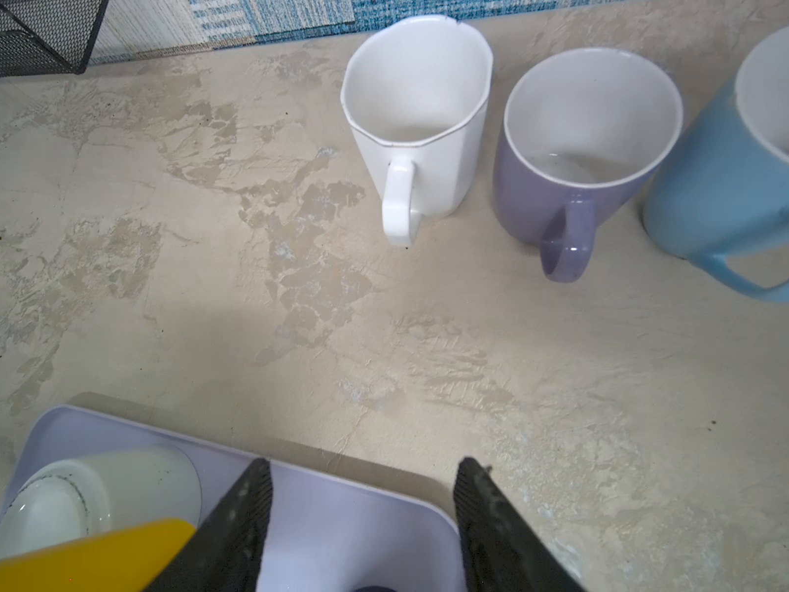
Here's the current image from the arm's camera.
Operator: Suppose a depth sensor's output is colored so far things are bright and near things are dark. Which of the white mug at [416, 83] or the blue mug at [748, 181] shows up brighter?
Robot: The white mug
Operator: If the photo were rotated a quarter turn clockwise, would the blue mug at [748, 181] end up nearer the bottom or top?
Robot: Bottom
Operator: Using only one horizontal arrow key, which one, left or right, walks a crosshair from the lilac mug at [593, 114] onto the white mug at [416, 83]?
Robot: Left
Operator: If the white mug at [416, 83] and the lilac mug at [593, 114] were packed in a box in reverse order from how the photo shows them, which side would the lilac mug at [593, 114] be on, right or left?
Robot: Left
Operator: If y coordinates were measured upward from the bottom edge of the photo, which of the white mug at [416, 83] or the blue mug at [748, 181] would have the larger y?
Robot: The white mug
